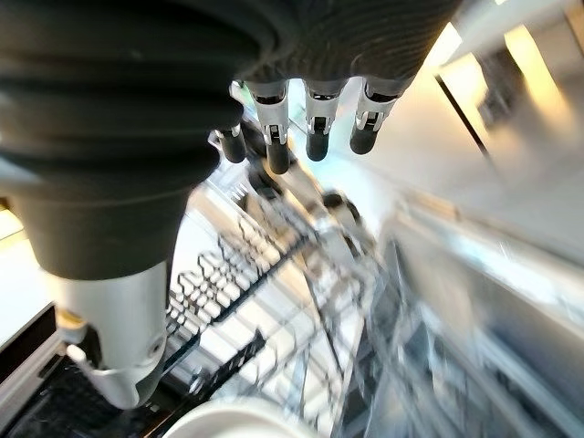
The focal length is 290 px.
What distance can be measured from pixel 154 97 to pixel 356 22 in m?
0.047

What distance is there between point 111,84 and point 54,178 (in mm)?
18

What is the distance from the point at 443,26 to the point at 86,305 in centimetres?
11.0

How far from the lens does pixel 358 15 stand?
64mm

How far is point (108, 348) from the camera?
7.6 cm

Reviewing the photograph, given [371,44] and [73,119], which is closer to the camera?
[73,119]

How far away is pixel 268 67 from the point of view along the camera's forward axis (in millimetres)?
82

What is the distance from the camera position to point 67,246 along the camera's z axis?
0.189 feet

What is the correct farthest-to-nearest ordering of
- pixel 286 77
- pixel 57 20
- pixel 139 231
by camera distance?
pixel 286 77 > pixel 139 231 > pixel 57 20

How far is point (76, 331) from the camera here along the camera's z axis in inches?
2.82

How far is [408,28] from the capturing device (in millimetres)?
68

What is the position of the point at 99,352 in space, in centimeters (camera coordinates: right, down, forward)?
(-4.7, 3.2, 7.7)

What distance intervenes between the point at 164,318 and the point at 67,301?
24 millimetres

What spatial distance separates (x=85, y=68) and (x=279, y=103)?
3.98 inches

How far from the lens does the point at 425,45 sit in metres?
0.077

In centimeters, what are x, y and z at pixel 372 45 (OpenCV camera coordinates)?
(2.4, -4.7, 7.4)

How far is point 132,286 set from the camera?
69 millimetres

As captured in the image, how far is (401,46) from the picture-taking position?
0.247ft

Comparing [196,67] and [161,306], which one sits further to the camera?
[161,306]

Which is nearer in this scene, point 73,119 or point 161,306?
point 73,119

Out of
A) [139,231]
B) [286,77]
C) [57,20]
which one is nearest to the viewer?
[57,20]

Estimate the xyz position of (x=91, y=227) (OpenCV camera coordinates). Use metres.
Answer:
(-0.036, -0.001, 0.056)
